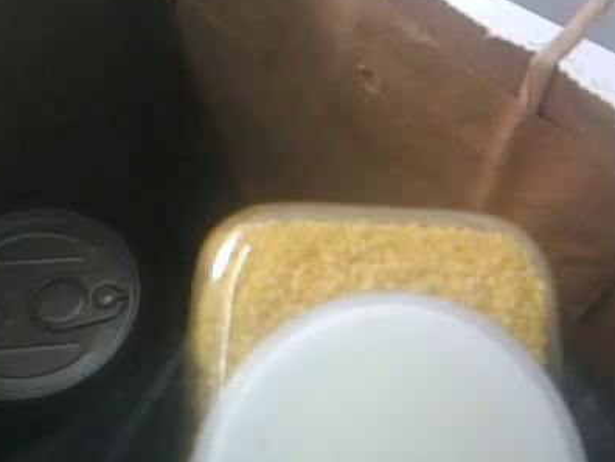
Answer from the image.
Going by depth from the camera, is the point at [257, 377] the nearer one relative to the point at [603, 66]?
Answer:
yes
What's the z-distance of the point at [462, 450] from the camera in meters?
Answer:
0.072
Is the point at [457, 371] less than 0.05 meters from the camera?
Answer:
no
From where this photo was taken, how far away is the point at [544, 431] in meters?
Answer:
0.071
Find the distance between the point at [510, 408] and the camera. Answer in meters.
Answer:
0.073
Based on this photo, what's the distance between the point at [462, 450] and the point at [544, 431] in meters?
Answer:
0.008
